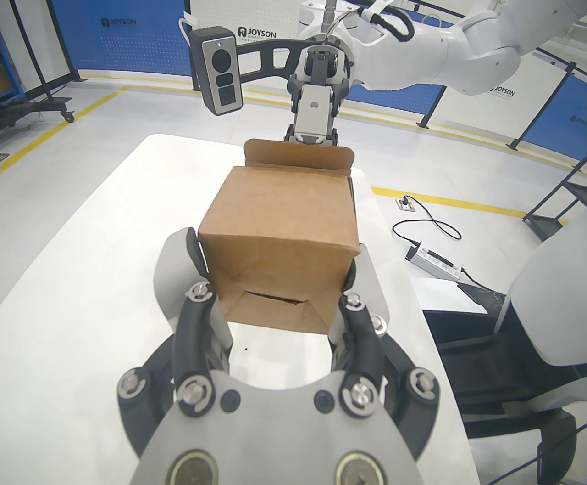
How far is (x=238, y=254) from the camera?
103 millimetres

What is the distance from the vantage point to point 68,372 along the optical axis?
0.725 feet

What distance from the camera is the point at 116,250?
0.33 metres

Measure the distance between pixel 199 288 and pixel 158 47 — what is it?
3.36 meters

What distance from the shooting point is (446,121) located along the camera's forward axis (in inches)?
110.67

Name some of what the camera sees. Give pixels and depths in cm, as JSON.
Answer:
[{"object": "carton", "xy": [280, 216], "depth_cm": 10.5}]

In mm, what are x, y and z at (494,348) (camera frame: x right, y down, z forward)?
(581, 277, 552)

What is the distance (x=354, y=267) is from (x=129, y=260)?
0.34 m

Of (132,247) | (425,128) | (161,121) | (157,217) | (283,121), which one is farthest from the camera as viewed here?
(425,128)

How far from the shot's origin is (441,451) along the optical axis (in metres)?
0.23

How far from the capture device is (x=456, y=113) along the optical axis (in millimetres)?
2710

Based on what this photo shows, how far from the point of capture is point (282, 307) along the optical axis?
0.12 meters

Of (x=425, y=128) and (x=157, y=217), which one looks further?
(x=425, y=128)

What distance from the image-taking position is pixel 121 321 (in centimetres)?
26.7

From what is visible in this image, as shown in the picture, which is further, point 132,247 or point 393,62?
point 132,247

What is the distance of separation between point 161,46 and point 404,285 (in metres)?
3.31

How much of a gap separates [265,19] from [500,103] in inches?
118.57

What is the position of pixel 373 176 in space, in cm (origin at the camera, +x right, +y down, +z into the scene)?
(77.2, -58.8, 181.4)
